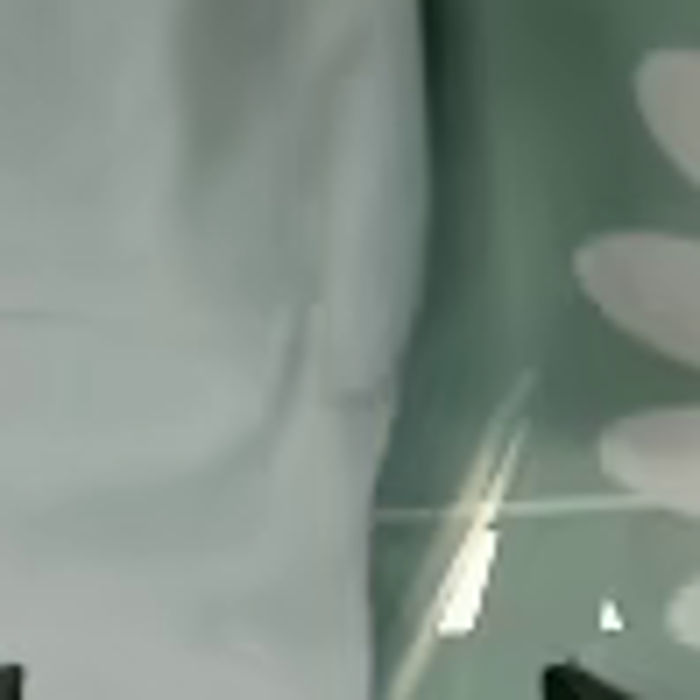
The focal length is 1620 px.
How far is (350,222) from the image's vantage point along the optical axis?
188 millimetres

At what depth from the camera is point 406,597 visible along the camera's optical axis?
0.702 feet

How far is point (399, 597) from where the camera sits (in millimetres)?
214

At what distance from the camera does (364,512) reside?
20.8 centimetres

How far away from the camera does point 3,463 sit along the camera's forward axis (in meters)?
0.23

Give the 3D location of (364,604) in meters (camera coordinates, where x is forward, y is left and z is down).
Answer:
(0.217, -0.002, 0.034)

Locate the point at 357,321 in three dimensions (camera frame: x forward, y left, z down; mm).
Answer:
(193, -1, -3)

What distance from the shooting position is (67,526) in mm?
235

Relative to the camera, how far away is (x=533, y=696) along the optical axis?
214 millimetres

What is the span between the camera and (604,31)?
164 mm

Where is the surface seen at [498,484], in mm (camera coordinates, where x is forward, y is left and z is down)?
(201, -18, 17)

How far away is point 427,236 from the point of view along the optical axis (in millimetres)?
186
